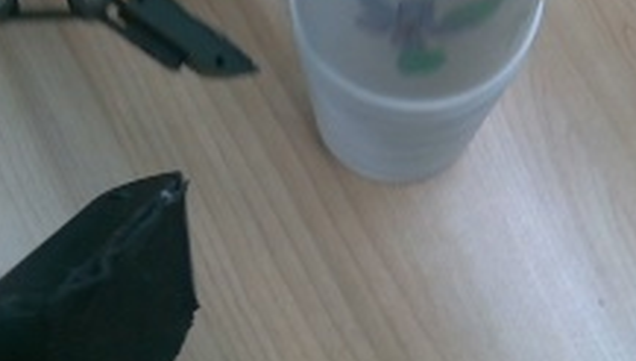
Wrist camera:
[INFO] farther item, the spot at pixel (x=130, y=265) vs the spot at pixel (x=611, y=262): spot at pixel (x=611, y=262)
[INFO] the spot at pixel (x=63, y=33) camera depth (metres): 0.299
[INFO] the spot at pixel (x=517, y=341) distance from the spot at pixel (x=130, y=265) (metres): 0.217
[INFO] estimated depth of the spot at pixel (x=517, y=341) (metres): 0.259
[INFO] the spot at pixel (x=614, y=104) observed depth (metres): 0.272
